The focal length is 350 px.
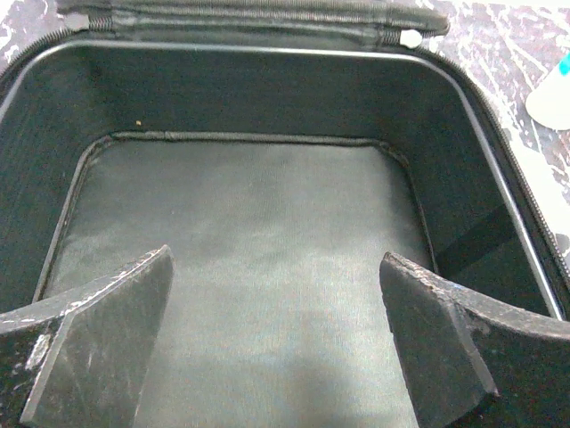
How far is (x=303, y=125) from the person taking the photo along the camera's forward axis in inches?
9.93

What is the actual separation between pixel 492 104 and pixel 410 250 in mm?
185

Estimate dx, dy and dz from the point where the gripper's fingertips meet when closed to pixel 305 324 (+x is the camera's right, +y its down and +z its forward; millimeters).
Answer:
(18, 44, 56)

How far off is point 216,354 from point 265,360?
0.03 m

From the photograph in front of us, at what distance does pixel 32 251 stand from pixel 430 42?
39.6 cm

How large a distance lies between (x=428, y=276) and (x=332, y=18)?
0.16m

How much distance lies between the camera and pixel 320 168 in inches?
10.43

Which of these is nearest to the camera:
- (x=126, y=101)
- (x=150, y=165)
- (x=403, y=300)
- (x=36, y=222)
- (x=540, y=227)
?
(x=403, y=300)

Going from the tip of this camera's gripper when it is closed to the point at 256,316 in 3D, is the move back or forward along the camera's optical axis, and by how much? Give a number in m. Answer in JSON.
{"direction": "forward", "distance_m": 0.056}

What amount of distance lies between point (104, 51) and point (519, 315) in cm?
22.7

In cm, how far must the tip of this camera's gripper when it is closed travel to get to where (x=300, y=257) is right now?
8.0

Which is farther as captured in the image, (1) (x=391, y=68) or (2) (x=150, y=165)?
(2) (x=150, y=165)

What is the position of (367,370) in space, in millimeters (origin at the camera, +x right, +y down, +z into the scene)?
(50, 86, 194)

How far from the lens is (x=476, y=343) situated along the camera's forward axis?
0.248 feet

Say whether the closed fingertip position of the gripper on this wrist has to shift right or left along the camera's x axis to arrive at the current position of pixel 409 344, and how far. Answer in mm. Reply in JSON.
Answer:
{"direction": "right", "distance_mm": 45}

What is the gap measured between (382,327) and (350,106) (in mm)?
144

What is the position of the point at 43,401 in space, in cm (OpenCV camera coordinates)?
(-4.7, 3.7, 7.0)

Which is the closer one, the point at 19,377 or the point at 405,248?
the point at 19,377

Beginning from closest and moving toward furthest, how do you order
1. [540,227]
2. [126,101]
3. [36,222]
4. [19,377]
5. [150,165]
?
[19,377]
[540,227]
[36,222]
[126,101]
[150,165]

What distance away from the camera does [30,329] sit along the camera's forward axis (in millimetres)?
69

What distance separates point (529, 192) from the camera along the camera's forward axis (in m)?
0.16

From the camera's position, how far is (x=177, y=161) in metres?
0.26

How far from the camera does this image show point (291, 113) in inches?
9.51

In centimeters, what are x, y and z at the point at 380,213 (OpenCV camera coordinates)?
(7.3, -0.2, 24.8)

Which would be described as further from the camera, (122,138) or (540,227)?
(122,138)

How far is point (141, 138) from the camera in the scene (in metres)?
0.26

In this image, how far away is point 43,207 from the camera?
19.8cm
